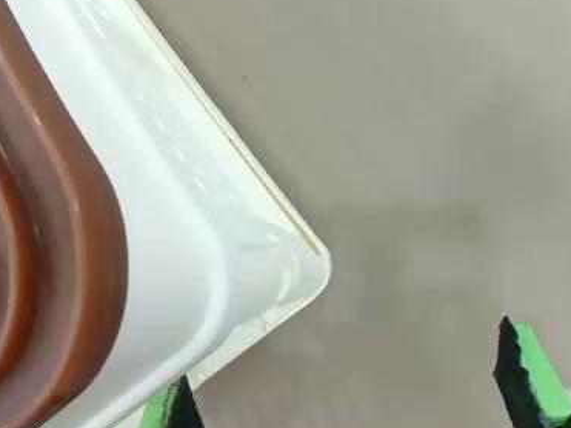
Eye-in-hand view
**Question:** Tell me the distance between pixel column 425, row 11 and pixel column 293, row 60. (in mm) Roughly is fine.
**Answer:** 68 mm

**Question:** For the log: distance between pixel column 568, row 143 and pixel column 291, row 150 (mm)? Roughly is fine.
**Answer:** 128 mm

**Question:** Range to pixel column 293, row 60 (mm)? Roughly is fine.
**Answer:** 259 mm

